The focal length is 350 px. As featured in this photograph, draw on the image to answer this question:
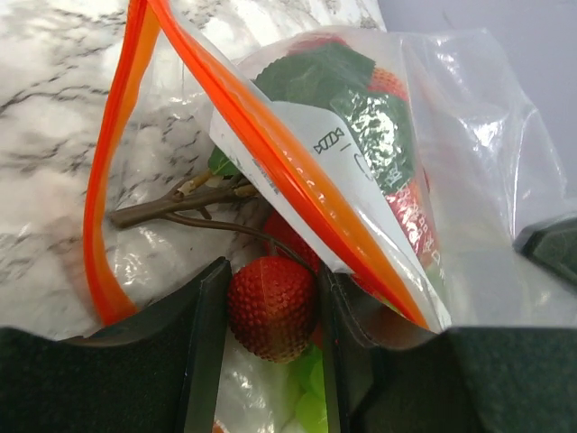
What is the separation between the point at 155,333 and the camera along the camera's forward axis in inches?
2.81

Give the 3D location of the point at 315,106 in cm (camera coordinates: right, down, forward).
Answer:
(0.8, -3.9, 12.1)

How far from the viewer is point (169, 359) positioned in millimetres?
76

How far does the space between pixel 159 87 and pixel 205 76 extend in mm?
68

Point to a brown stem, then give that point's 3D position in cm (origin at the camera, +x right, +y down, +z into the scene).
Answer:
(172, 210), at (-4.7, -0.4, 13.8)

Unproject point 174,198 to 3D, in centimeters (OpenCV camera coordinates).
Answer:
(-4.6, -0.9, 14.0)

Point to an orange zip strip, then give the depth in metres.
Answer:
(271,149), 0.100 metres

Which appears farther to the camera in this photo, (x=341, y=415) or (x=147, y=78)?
(x=147, y=78)

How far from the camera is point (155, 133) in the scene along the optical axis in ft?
0.477

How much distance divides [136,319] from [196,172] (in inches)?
3.42

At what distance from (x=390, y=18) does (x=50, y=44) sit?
535 millimetres

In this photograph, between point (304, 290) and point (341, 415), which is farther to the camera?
point (304, 290)

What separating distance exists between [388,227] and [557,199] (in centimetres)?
45.6

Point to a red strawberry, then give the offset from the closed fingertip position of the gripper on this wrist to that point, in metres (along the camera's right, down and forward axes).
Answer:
(271, 311), offset (0.000, 0.012, -0.028)

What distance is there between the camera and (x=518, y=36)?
0.452 metres

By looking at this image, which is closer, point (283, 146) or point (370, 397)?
point (370, 397)

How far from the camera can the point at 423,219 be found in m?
0.142

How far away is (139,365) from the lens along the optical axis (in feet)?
0.198

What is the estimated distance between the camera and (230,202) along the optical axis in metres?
0.163

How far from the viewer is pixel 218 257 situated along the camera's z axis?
5.82 inches
